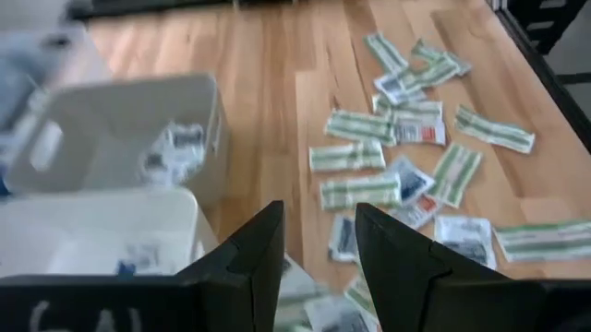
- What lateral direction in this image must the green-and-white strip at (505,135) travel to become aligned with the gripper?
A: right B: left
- B: left
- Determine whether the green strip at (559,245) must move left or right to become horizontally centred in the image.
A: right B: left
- B: left
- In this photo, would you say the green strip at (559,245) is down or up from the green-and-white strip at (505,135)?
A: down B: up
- A: down
